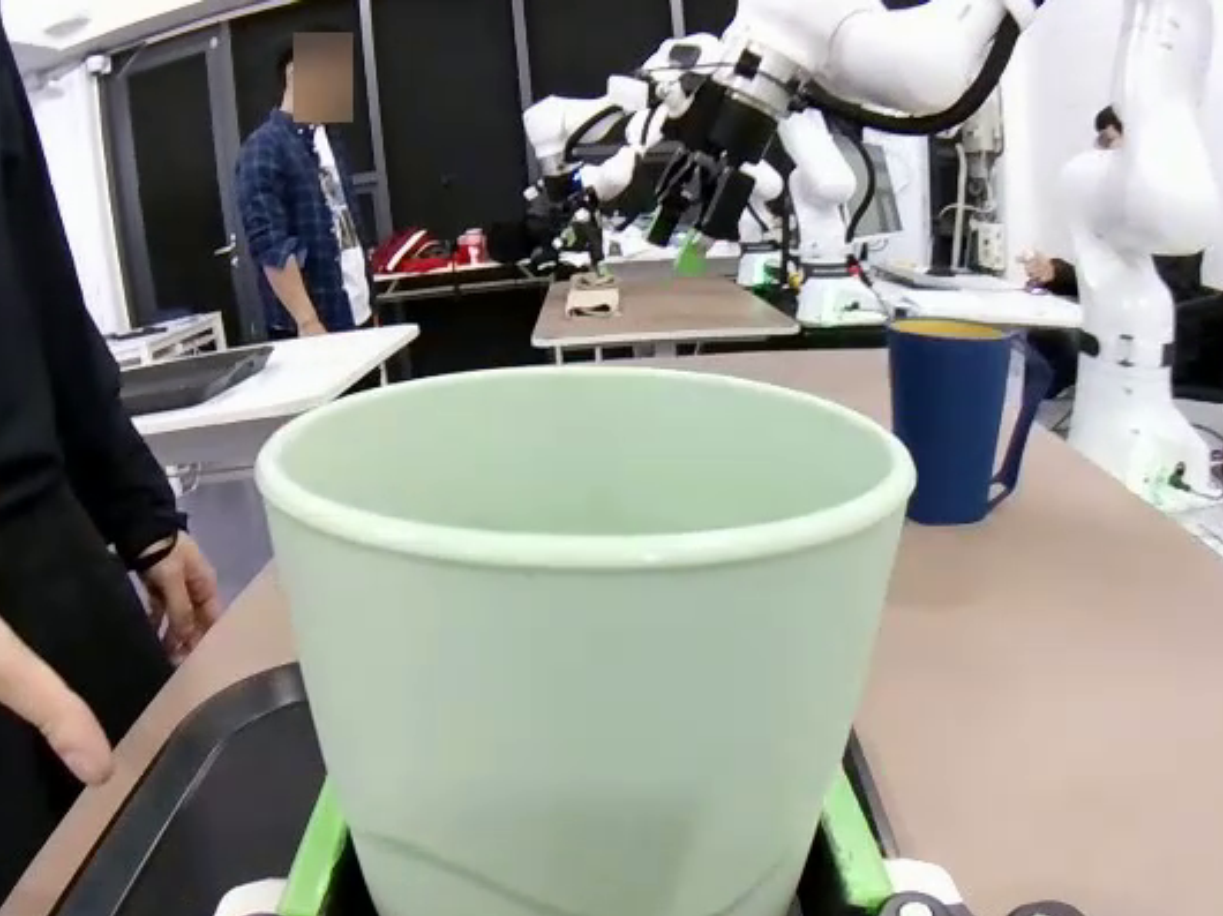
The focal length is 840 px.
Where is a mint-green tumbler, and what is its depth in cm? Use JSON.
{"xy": [582, 589], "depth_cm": 7.0}
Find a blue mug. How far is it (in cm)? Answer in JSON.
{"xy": [947, 368], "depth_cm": 42.5}
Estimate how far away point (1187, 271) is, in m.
1.988
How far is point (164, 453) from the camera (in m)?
1.007
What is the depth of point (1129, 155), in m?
0.634
